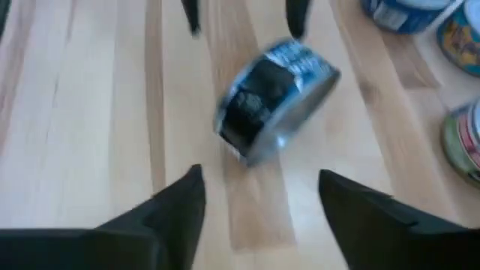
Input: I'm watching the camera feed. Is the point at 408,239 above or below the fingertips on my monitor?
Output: below
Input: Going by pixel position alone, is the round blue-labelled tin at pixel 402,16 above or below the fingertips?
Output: above
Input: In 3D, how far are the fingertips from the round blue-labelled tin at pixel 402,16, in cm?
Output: 23.5
